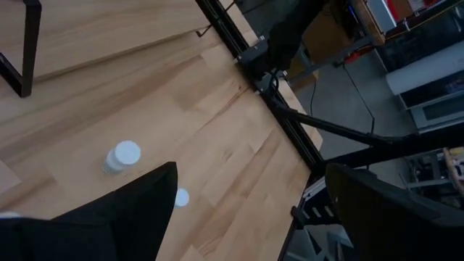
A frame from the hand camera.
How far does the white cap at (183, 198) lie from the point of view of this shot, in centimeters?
35cm.

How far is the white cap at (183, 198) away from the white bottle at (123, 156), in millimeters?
104mm.

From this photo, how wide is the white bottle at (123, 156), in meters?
0.03m.

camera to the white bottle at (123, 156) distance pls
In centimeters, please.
31cm.

